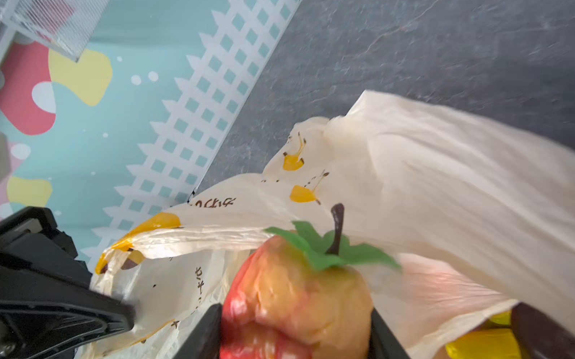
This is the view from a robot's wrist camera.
pixel (217, 12) depth ... 61.6 cm.
shallower of pixel (236, 94) and pixel (196, 201) ... Pixel (196, 201).
pixel (95, 167) camera depth ... 58.8 cm.
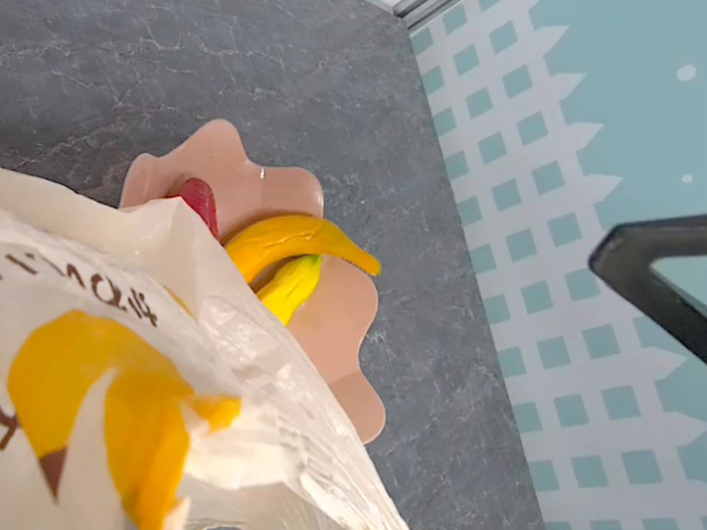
pixel (402, 292) depth ... 72.4 cm.
shallower of pixel (495, 88) and pixel (361, 381) ... Pixel (361, 381).
pixel (191, 237) camera depth ... 25.9 cm.
